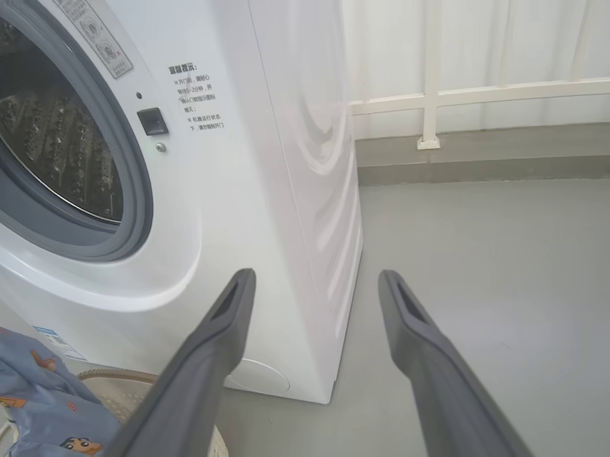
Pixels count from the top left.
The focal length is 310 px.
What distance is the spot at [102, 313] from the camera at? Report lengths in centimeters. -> 47.0
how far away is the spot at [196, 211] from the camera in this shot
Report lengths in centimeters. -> 30.6
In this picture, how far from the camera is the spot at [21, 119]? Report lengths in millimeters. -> 532
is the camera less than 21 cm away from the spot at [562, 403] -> no
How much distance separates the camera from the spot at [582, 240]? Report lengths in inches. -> 26.9
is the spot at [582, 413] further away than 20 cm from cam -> yes
